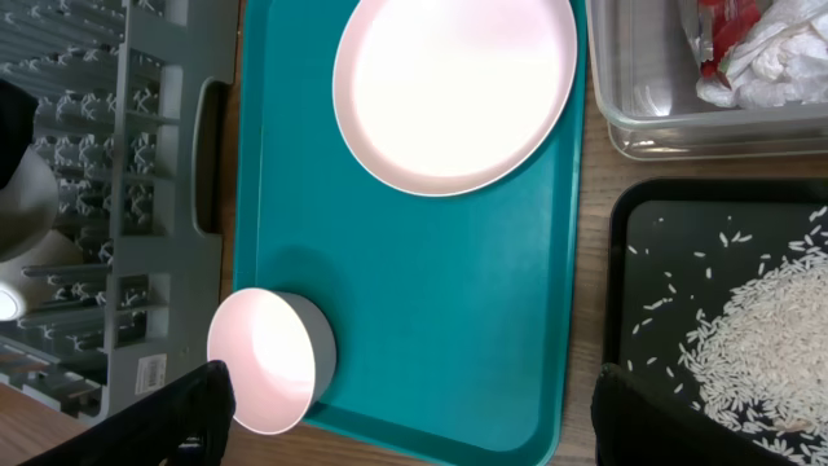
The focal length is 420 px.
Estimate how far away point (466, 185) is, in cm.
30.5
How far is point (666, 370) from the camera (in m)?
0.260
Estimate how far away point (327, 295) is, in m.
0.373
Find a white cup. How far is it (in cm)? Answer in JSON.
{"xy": [23, 291], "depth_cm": 42.3}
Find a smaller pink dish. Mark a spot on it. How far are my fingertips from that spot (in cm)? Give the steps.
Where the fingertips would meet: at (409, 385), depth ≈ 9.5 cm
Smaller pink dish: at (272, 342), depth ≈ 38.8 cm
Ahead = object depth - fingertip depth = 38.8 - 9.5 = 29.3 cm
Right of the fingertips ≈ -12.7 cm
Down from the fingertips ≈ 6.8 cm
Total distance = √(ahead² + right² + down²) = √(29.3² + (-12.7)² + 6.8²) = 32.6 cm
